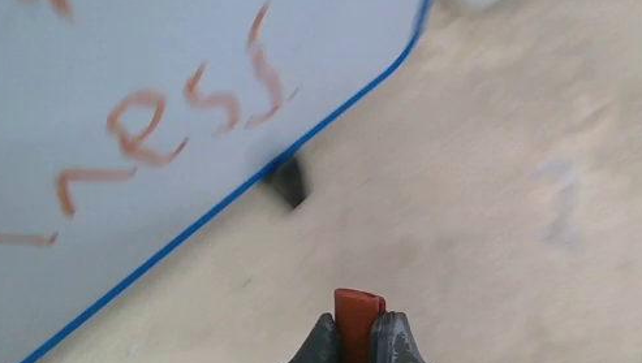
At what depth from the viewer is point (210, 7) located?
0.150 meters

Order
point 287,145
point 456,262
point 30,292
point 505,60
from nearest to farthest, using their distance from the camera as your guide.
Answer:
point 30,292, point 287,145, point 456,262, point 505,60

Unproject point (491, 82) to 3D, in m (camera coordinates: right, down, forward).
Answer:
(0.098, -0.057, 0.316)

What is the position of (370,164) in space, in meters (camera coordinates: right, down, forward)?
(0.026, -0.008, 0.287)

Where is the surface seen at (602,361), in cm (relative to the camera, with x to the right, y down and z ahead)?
(16.5, 10.5, 30.2)

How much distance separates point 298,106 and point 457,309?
0.137m

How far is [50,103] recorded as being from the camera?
0.134 meters

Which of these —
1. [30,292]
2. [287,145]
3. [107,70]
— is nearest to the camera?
[107,70]

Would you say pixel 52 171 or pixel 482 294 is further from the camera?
pixel 482 294

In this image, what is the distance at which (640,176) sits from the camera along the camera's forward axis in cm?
33.5

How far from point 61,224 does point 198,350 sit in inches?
3.99

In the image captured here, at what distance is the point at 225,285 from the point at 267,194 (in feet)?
0.152

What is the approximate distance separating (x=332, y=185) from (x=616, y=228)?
0.182 meters

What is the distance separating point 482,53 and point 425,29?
37 mm

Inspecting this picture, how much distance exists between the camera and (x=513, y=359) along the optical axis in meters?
0.287

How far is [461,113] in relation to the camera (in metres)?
0.307

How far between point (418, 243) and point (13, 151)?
7.66 inches

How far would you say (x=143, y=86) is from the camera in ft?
0.503

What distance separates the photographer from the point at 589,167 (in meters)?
0.325

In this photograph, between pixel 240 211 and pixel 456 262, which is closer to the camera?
pixel 240 211

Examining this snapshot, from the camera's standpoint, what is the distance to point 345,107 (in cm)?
26.5

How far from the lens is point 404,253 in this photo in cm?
28.2
